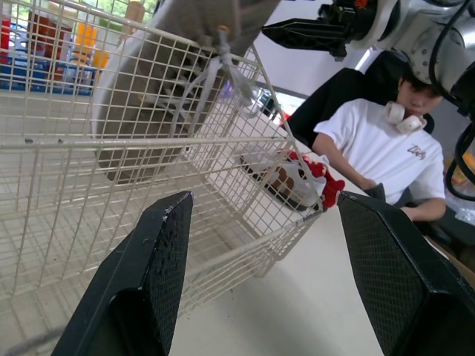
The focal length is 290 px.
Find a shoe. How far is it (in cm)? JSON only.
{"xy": [147, 93], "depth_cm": 25.3}
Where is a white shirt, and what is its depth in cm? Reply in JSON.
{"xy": [399, 161], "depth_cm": 113.7}
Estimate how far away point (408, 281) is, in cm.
6.2
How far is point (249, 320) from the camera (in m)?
0.259
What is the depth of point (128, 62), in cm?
23.4
